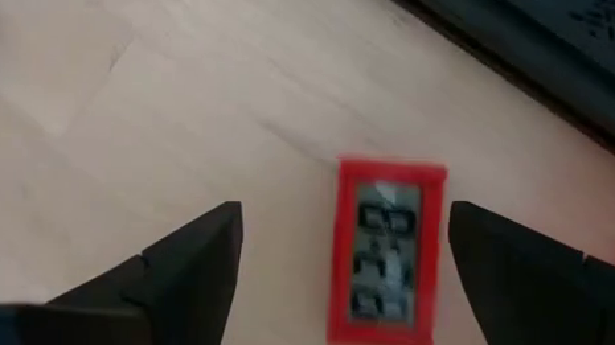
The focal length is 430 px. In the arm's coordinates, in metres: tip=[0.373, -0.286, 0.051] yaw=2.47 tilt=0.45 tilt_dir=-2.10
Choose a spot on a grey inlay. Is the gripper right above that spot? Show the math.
Grey inlay: pixel (388, 255)
Where the gripper would land: (343, 212)
Offset right in the picture: about 0.015 m
Offset up in the picture: about -0.014 m
Picture right, in the arm's axes = (cos(yaw), sin(yaw)) = (cos(2.47), sin(2.47)) = (-0.783, 0.622)
Picture up, in the arm's axes = (-sin(yaw), cos(yaw)) = (-0.622, -0.783)
Move = offset right * picture right + offset up * picture up = 0.015 * (-0.783, 0.622) + (-0.014) * (-0.622, -0.783) = (-0.003, 0.020) m
Goal = tip + move = (0.373, -0.286) + (-0.003, 0.020) = (0.370, -0.266) m
Distance to move = sqrt((-0.003)^2 + 0.020^2) = 0.02022 m
Lined up (within 0.02 m)? 0.02022 >= 0.02, so no
